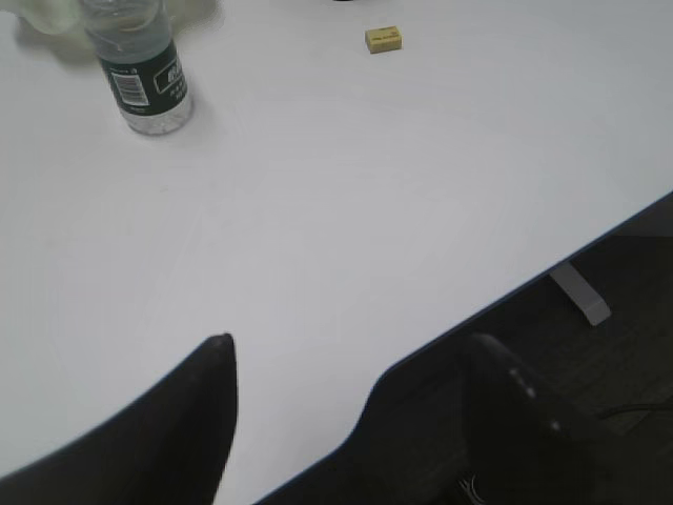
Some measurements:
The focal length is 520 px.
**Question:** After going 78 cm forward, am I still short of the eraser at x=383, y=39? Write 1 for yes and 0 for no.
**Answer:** 0

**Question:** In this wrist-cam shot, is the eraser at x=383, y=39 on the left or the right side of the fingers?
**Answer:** right

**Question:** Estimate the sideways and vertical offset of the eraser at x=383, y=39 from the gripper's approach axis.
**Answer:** right: 3.9 cm, up: 7.0 cm

